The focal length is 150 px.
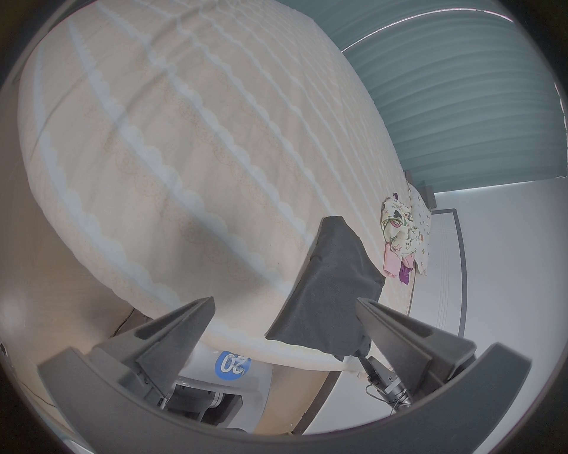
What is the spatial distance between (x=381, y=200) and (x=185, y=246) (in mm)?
567

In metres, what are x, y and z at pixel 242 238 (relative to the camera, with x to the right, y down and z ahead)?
(-0.040, 0.011, 0.152)

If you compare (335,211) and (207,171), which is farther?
(335,211)

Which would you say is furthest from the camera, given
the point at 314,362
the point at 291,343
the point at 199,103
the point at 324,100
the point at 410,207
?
the point at 410,207

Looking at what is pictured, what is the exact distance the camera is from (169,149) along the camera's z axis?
0.11m

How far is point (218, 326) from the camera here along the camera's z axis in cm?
12.8

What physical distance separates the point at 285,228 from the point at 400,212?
0.48 metres

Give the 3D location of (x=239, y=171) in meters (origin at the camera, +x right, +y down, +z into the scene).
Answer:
(-0.046, -0.059, 0.154)

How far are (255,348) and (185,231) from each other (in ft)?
0.51

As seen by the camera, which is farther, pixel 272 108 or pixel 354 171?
pixel 354 171

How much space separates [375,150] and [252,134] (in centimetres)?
57.4

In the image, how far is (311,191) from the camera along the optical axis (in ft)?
0.75

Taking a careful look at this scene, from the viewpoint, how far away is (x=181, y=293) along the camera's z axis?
0.11m

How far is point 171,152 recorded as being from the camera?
11.0 cm

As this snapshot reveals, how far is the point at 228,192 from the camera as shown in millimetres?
145

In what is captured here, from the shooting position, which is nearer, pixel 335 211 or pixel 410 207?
pixel 335 211

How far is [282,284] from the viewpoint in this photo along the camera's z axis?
179 mm

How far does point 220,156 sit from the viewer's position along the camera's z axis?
0.463ft

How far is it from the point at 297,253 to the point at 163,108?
222 millimetres

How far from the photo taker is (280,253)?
181 mm

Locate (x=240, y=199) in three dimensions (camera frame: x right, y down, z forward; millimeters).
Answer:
(-43, -28, 154)

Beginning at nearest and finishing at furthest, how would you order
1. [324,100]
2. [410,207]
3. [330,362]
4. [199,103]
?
[199,103] < [330,362] < [324,100] < [410,207]

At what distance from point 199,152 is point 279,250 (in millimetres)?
135
